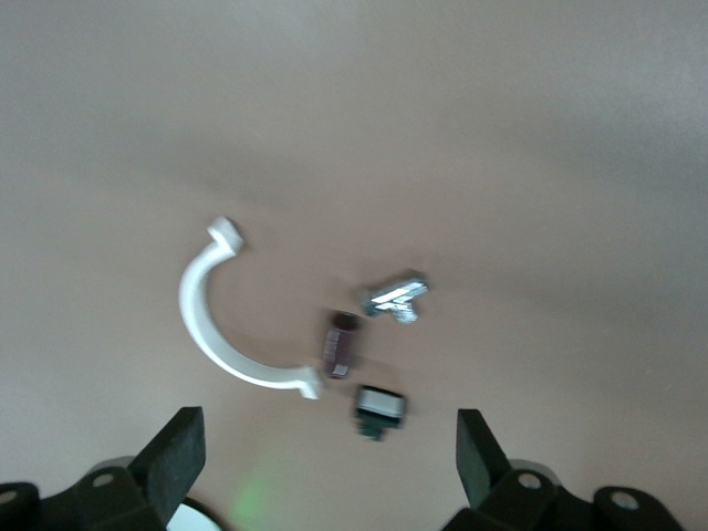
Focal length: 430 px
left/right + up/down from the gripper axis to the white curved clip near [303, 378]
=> It's 4.5 centimetres to the left and 7.3 centimetres down in the gripper's frame.
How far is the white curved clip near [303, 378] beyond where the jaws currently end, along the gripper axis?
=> That'd be 26.8 centimetres.
